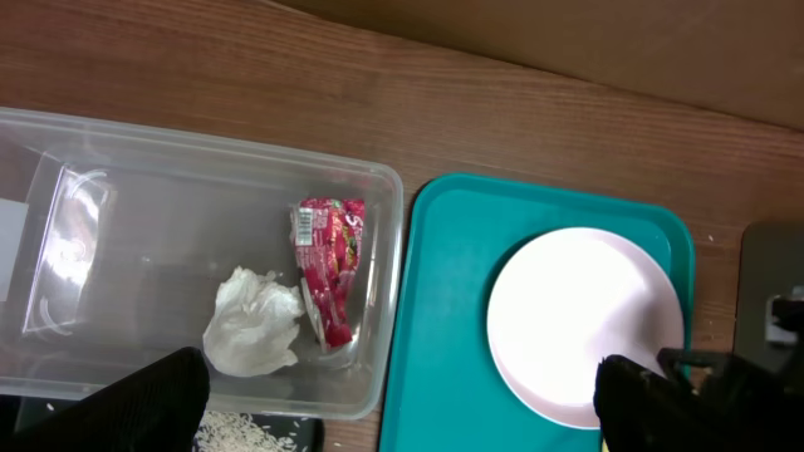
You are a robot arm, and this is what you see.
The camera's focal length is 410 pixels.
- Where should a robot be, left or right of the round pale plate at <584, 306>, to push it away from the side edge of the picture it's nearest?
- right
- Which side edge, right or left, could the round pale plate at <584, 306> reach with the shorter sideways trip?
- right
